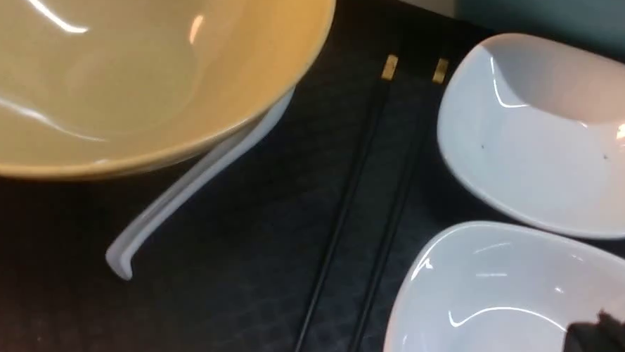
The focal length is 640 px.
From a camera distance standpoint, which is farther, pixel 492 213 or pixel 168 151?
pixel 492 213

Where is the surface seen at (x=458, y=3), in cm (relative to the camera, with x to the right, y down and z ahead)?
(8.9, -10.5, 38.5)

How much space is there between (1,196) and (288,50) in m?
0.162

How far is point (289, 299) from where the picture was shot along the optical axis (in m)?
0.309

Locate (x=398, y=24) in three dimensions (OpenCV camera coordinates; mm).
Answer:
(55, -96, 406)

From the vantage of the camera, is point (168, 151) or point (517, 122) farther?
point (517, 122)

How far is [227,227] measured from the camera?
0.329 m

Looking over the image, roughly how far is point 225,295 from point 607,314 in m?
0.180

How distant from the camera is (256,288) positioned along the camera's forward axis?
0.311m

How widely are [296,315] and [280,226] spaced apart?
0.161 feet

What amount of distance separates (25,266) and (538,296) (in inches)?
9.64

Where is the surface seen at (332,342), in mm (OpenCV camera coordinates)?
(9, 78, 297)

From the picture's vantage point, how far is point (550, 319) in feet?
0.981

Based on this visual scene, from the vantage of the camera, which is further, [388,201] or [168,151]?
[388,201]

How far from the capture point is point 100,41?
1.237ft

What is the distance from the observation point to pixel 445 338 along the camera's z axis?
28.9cm

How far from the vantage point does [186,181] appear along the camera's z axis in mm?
335

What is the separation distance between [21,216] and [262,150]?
12.3 cm

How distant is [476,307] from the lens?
0.299m

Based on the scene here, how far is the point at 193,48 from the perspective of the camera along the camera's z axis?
37.6 centimetres
